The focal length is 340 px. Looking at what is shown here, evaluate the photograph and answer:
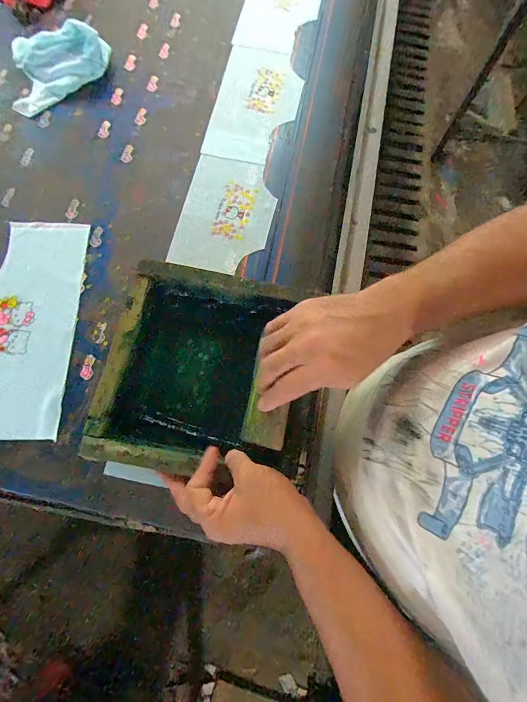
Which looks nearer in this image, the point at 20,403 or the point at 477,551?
the point at 477,551

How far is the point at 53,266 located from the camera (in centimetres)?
49.0

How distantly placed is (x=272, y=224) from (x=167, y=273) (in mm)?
186

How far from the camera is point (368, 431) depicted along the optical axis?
34.5 centimetres

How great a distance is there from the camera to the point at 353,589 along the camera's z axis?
0.320 metres

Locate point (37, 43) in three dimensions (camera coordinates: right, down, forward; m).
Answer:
(-0.375, -0.512, 0.569)

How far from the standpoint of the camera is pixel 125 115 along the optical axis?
0.569 meters

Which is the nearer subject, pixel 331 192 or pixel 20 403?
pixel 20 403

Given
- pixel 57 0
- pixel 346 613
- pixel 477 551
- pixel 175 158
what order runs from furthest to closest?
pixel 57 0
pixel 175 158
pixel 346 613
pixel 477 551

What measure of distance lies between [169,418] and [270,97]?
0.553 m

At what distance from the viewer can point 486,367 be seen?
0.288 meters

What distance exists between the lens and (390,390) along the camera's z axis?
13.59 inches

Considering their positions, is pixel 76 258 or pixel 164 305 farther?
pixel 76 258

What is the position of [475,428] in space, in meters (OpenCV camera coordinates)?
(0.167, 0.061, 0.267)

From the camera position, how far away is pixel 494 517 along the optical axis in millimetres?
228

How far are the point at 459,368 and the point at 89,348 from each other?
44.3 centimetres

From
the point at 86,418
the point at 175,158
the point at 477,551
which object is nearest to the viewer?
the point at 477,551

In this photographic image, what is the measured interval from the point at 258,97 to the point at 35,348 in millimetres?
535

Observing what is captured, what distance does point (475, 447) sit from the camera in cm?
26.2

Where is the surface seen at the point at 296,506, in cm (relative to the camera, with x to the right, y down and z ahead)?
(3.3, 15.8, 34.4)

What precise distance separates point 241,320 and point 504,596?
0.353m

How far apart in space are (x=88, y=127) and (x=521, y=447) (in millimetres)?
714

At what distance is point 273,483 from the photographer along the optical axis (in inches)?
13.78
